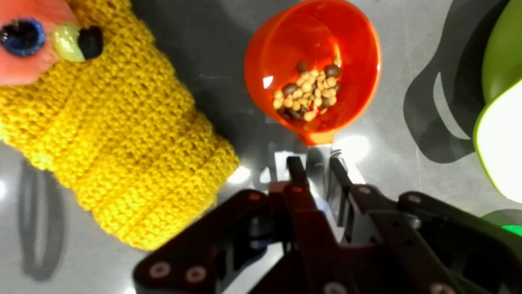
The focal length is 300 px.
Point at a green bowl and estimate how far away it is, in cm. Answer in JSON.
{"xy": [497, 138], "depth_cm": 19.4}
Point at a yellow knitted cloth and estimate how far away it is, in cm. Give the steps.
Pixel: (106, 125)
Endpoints: (65, 186), (171, 65)
Size in the image = √((171 - 65)² + (186 - 65)²) = 161 px
Real size ≈ 11.8 cm
Depth = focal length × real size / size in the image = 300 × 11.8 / 161 = 22.0 cm
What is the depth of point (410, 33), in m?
0.253
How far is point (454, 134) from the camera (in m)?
0.276
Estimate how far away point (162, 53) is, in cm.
21.2
